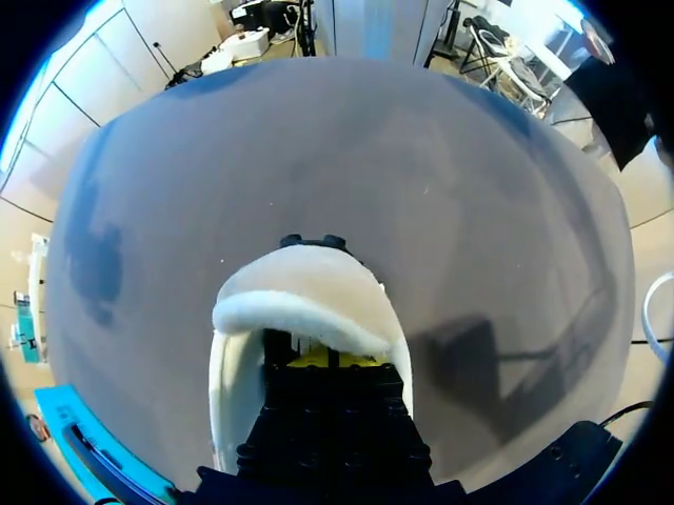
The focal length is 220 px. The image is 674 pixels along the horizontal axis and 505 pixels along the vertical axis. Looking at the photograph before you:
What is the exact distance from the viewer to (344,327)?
0.197ft

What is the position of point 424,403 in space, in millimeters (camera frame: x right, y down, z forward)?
(74, 119, 143)

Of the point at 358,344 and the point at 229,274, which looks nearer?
the point at 358,344

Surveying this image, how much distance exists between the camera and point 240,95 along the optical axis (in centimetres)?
21.3

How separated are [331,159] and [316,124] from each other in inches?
1.94

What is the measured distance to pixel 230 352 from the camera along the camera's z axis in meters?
0.079

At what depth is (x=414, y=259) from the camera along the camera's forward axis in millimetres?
166

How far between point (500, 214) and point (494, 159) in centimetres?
7.0

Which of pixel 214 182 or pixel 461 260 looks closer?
pixel 461 260

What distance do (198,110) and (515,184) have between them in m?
0.408

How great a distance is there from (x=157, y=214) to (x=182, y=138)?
4.18 inches

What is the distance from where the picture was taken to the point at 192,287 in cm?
16.8

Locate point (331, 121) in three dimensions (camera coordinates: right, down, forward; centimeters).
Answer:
(-0.4, -13.8, 19.5)

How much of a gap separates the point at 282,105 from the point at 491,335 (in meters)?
0.313

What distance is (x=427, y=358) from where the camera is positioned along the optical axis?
0.495 ft

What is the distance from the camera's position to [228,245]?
17.4 centimetres

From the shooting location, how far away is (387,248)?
0.168 meters

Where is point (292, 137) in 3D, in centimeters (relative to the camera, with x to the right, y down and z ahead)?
(-4.2, -11.8, 19.3)

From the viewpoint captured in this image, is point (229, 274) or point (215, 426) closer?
point (215, 426)

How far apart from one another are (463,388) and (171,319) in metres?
0.271

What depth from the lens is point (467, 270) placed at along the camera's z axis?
16.2cm
